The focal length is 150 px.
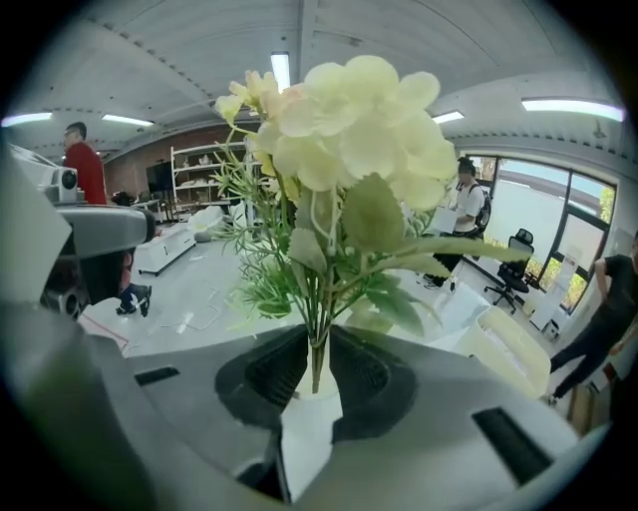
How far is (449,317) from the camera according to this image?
1247 millimetres

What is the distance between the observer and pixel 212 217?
2439mm

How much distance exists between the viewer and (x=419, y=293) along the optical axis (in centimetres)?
161.8

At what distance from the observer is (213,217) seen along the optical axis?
8.031 ft

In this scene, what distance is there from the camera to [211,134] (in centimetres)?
259.5

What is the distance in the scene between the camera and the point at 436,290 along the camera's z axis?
1658 millimetres

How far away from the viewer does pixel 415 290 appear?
1.669 meters

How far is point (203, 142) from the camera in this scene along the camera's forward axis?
8.663 feet
